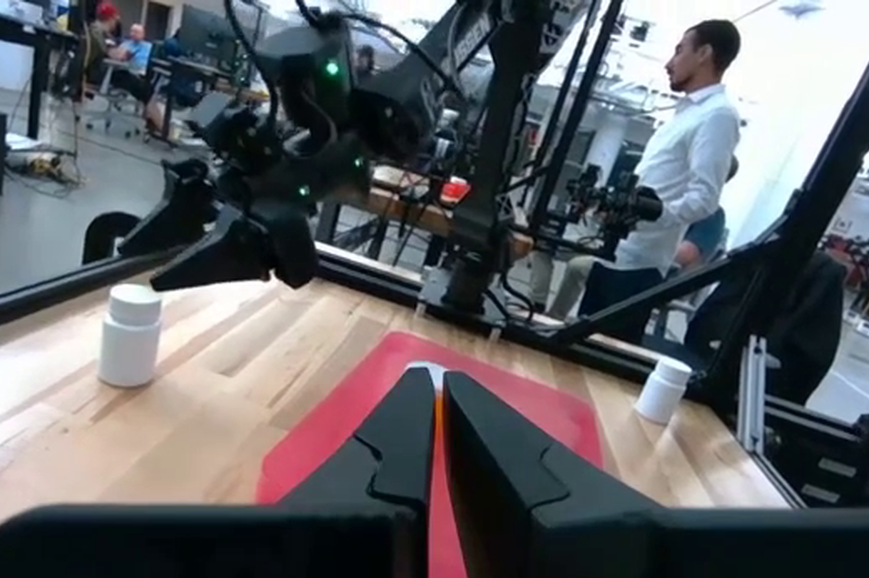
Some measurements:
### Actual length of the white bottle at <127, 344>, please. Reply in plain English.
Around 7.9 cm long.

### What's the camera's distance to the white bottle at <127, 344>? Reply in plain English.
Roughly 39.9 cm.

